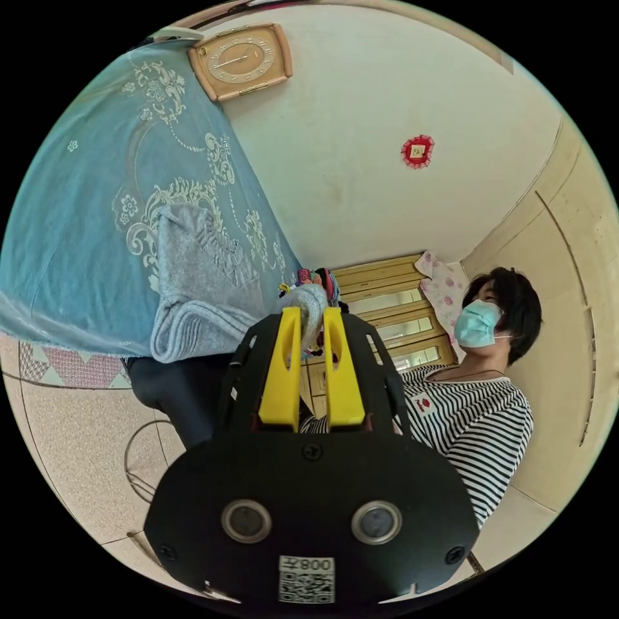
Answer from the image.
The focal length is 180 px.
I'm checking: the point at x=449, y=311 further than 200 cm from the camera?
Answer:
No.
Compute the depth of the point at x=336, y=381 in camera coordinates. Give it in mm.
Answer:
About 75 mm.
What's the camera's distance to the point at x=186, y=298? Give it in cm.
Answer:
The camera is 20.9 cm from the point at x=186, y=298.
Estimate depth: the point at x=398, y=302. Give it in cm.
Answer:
Looks like 150.7 cm.
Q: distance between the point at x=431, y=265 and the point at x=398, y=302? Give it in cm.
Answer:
Looks like 50.3 cm.
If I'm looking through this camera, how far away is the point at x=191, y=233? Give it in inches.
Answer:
9.2 in, roughly.
